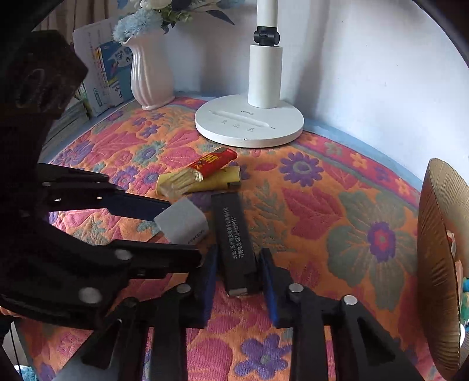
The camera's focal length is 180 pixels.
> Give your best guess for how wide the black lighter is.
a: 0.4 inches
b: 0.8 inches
b
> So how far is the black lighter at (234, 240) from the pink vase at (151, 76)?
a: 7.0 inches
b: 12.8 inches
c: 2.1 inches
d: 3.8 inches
b
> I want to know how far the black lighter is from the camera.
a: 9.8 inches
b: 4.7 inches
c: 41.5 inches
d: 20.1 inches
b
